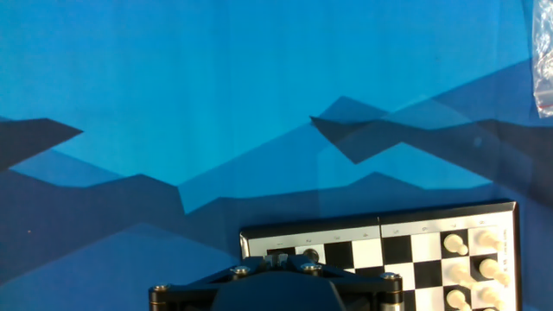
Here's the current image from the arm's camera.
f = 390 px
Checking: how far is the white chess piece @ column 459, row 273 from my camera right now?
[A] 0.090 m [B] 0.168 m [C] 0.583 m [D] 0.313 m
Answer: [D]
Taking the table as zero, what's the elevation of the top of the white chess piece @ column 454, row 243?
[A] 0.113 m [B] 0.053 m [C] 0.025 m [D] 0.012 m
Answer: [C]
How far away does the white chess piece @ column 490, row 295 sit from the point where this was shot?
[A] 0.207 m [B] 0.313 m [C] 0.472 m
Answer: [B]
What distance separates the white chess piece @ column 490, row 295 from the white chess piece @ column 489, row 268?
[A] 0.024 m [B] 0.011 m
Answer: [A]
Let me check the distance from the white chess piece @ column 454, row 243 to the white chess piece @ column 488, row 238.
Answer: 0.028 m
